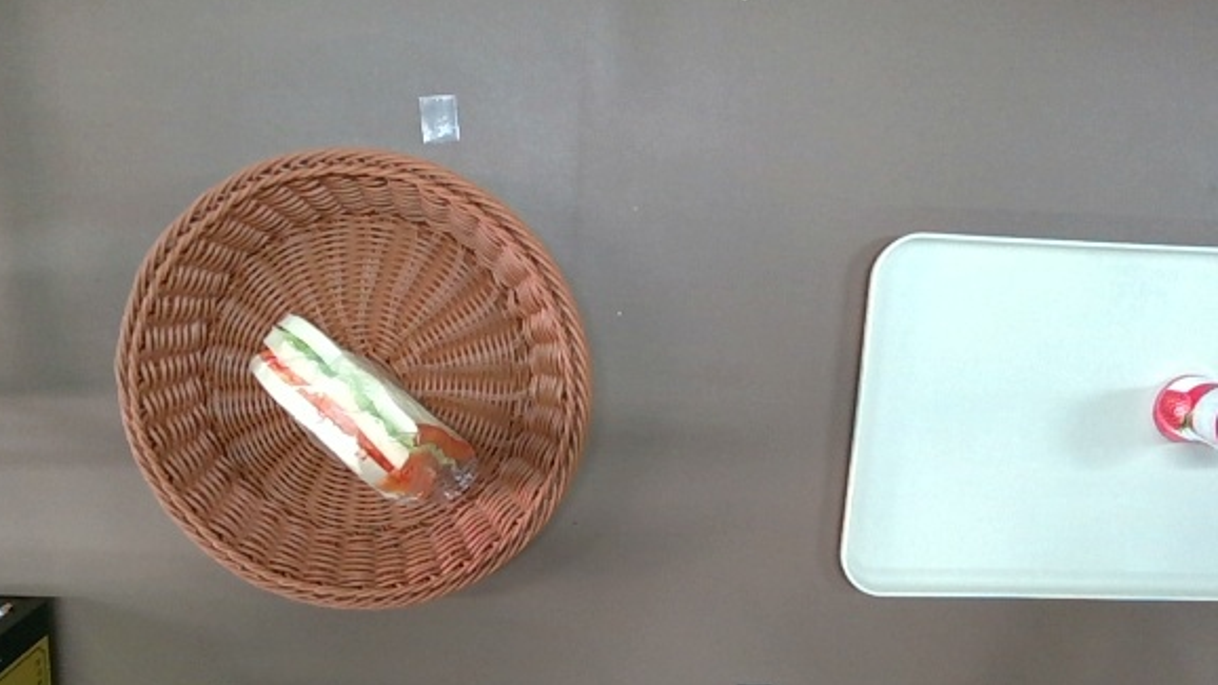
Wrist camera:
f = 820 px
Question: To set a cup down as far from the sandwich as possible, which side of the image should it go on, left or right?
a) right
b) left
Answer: a

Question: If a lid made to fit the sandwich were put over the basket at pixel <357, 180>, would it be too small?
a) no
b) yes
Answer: b

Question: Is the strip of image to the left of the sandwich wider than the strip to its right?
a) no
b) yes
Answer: a

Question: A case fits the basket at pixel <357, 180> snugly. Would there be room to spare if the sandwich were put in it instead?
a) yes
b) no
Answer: a

